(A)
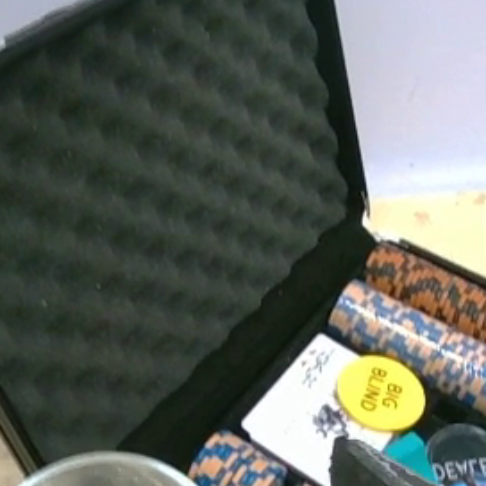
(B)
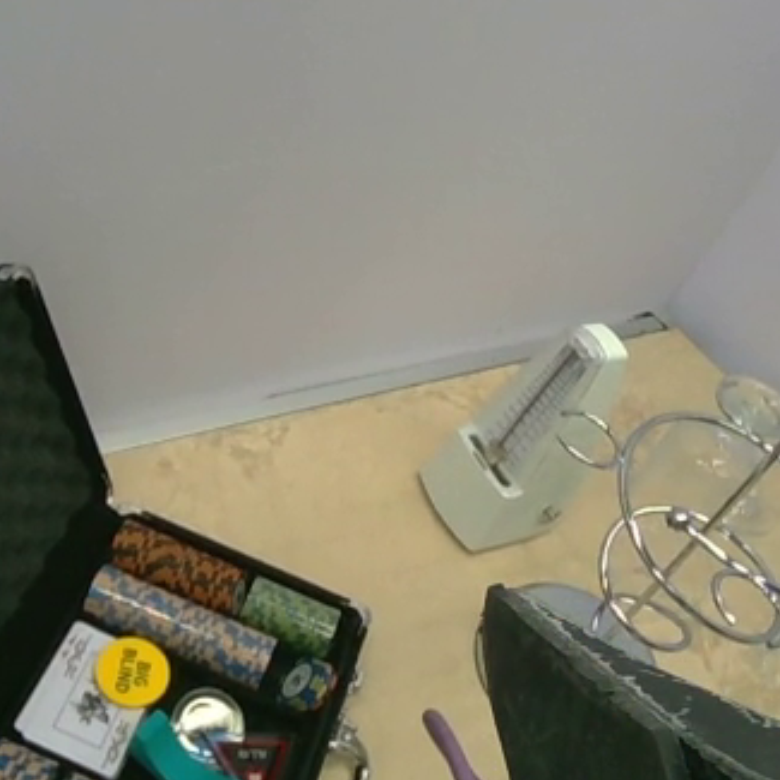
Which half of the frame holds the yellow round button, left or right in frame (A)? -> Right.
